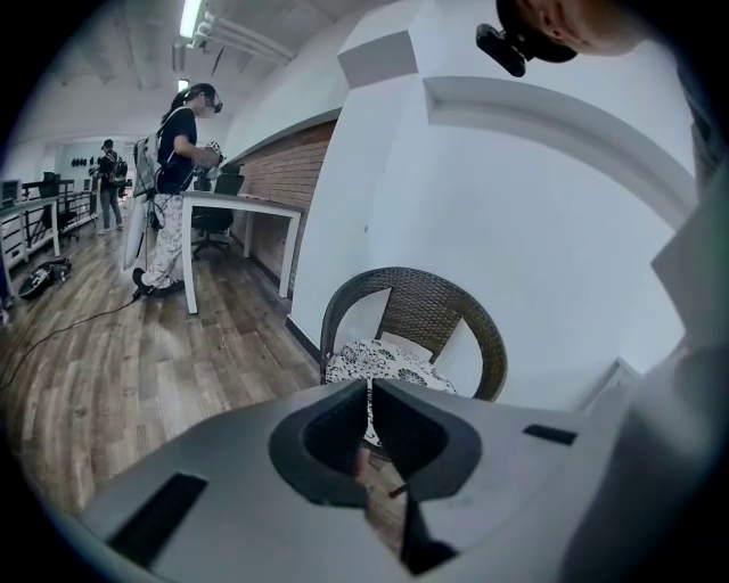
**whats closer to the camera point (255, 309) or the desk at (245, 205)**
The desk at (245, 205)

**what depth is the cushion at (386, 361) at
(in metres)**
0.543 m

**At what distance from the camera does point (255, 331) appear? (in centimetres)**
96.2 cm

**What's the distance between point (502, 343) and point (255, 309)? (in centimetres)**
144.5 cm

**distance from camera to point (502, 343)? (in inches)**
17.3 in

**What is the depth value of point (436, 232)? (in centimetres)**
65.0 cm

